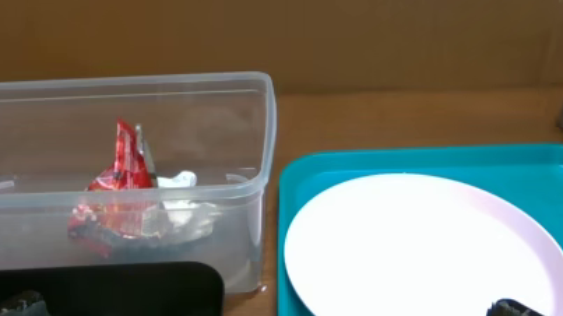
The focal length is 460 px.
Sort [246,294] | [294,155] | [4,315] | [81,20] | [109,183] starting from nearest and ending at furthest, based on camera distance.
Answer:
[4,315], [246,294], [109,183], [294,155], [81,20]

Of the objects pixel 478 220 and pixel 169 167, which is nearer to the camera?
pixel 478 220

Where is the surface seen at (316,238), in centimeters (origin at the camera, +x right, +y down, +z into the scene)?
(2.5, 5.9, 33.8)

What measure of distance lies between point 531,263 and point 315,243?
0.488 ft

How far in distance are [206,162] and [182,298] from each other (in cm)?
18.5

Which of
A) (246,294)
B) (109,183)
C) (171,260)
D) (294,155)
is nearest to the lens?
(171,260)

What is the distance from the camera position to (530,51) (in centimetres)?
58.3

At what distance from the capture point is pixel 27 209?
261mm

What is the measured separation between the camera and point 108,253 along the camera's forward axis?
0.283 metres

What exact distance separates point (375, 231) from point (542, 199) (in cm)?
15.6

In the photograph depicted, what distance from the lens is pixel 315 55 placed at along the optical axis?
1.952 feet

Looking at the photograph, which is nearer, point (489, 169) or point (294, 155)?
point (489, 169)

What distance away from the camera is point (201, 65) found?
2.011 ft

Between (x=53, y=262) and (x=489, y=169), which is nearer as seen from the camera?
(x=53, y=262)

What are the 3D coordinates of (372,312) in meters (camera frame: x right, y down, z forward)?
(0.058, 0.098, 0.291)

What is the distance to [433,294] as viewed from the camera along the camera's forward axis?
303 mm

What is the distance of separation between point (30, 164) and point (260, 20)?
0.316 metres

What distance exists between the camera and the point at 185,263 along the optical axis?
0.274 metres

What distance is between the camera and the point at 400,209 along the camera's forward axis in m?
0.376

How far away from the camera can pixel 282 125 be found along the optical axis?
539 millimetres

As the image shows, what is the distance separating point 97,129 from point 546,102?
0.522 meters

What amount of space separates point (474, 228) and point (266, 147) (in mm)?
179

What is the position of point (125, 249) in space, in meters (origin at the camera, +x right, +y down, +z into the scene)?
(-0.098, 0.057, 0.281)
